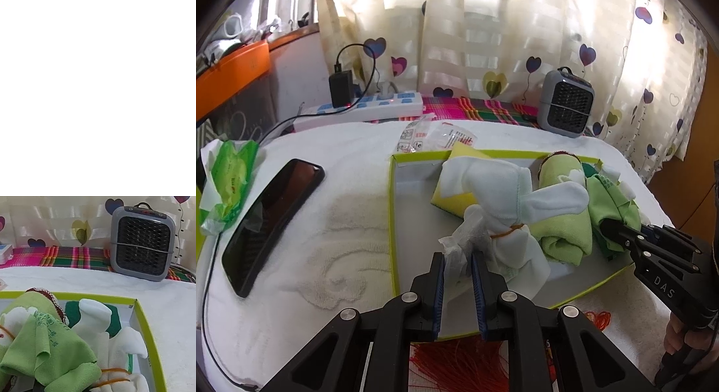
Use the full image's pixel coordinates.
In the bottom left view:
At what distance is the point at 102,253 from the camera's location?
17.55 inches

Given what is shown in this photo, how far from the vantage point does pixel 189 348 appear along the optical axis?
197mm

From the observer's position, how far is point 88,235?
43.9cm

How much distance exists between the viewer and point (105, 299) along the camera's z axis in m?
0.195

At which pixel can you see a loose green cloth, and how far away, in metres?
[53, 352], 0.104 metres

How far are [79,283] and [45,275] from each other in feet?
0.208

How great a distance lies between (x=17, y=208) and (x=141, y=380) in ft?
1.457

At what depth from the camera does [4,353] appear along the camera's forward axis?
0.109 meters

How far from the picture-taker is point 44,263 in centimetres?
37.0

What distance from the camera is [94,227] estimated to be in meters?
0.425

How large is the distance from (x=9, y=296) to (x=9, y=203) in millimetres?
318

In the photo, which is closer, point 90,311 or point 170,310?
point 90,311

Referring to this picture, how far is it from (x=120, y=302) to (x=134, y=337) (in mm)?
79

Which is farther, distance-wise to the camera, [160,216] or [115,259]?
[115,259]

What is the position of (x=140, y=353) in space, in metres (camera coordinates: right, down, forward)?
(0.031, 0.039, 0.118)

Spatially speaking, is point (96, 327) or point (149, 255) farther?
point (149, 255)

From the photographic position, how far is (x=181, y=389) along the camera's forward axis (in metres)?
0.148

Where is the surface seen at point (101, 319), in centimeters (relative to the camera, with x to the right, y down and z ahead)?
(0.3, 1.9, 13.2)
